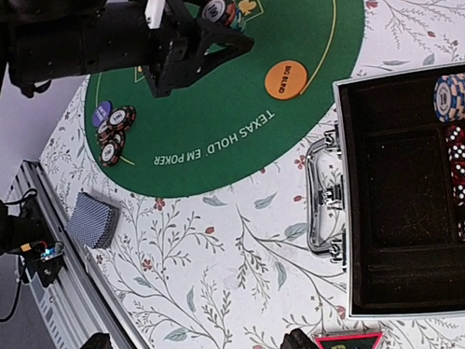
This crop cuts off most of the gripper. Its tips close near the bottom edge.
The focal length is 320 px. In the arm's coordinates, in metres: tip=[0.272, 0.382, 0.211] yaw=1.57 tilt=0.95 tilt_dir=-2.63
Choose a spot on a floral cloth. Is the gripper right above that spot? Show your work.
Floral cloth: pixel (214, 274)
Spot straight below the gripper: (326, 306)
Gap right in the image ~ -0.112 m
Gap up in the image ~ 0.039 m
Image right, in the arm's axes = (cos(yaw), sin(yaw)) = (cos(1.57), sin(1.57)) = (0.001, 1.000)
Image up, in the arm's axes = (-sin(yaw), cos(yaw)) = (-1.000, 0.001)
Move = gap right * image right + gap up * image up = -0.112 * (0.001, 1.000) + 0.039 * (-1.000, 0.001) = (-0.039, -0.112) m
Target = tip + move = (0.272, 0.382) + (-0.039, -0.112) = (0.233, 0.270) m
Distance to move = sqrt((-0.039)**2 + (-0.112)**2) = 0.119 m
Lined up (within 0.02 m)? 0.119 >= 0.02, so no
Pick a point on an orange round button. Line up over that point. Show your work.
Orange round button: pixel (287, 76)
Spot straight below the gripper: (326, 306)
Gap right in the image ~ -0.002 m
Gap up in the image ~ 0.234 m
Image right, in the arm's axes = (cos(yaw), sin(yaw)) = (cos(1.57), sin(1.57)) = (0.001, 1.000)
Image up, in the arm's axes = (-sin(yaw), cos(yaw)) = (-1.000, 0.001)
Move = gap right * image right + gap up * image up = -0.002 * (0.001, 1.000) + 0.234 * (-1.000, 0.001) = (-0.234, -0.002) m
Target = tip + move = (0.272, 0.382) + (-0.234, -0.002) = (0.038, 0.380) m
Distance to move = sqrt((-0.234)**2 + (-0.002)**2) = 0.234 m
Lined up to begin with (within 0.02 m)? 0.234 >= 0.02, so no
